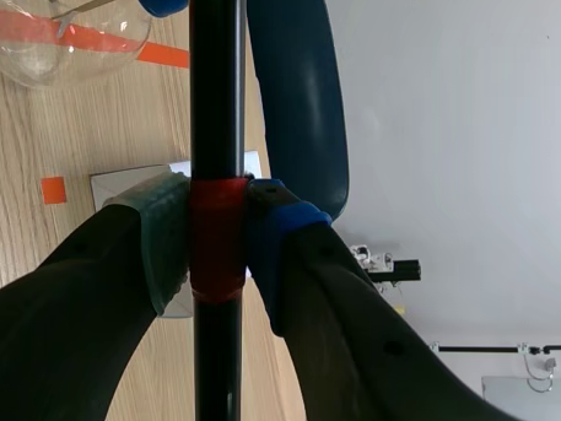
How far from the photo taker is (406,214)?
1904 mm

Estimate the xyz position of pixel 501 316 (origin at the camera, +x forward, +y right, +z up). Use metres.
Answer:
(2.223, 0.996, -0.475)

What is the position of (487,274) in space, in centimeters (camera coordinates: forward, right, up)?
(205.2, 86.7, -26.5)

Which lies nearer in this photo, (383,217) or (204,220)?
(204,220)

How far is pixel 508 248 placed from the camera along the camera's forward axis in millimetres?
1922

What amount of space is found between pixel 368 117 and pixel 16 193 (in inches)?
55.57

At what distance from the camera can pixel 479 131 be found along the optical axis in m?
1.569

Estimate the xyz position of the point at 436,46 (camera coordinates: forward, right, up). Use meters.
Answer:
(1.387, 0.455, 0.481)

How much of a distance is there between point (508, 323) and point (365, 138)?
1213mm

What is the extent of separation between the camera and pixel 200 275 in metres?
0.119

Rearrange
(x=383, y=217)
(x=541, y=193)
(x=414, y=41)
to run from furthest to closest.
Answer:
(x=383, y=217) → (x=541, y=193) → (x=414, y=41)

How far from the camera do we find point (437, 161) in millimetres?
1689

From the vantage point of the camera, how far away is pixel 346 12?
4.483 ft

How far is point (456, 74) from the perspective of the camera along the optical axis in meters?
1.437

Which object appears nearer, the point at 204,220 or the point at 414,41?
the point at 204,220

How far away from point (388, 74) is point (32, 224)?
52.47 inches

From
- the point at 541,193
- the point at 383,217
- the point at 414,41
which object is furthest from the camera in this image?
the point at 383,217

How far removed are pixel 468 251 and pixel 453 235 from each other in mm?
109

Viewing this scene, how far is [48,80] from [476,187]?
164.7 cm

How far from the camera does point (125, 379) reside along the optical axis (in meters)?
0.395

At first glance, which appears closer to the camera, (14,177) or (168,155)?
(14,177)

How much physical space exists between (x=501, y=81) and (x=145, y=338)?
136.6cm

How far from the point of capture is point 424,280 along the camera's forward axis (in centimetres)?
216.5
